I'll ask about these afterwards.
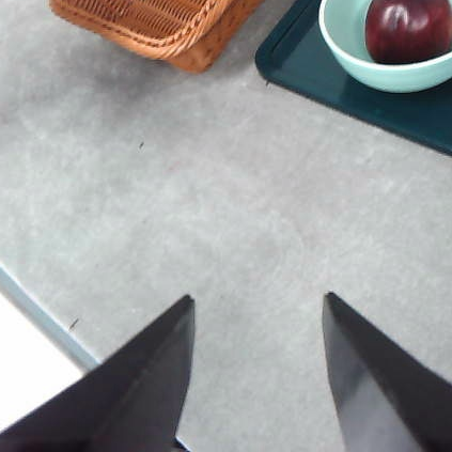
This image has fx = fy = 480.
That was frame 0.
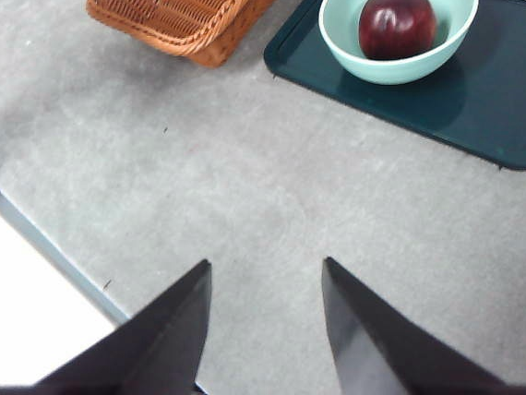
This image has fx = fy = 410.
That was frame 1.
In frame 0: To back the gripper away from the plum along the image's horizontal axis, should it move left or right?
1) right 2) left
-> 2
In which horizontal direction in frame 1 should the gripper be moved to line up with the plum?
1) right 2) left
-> 1
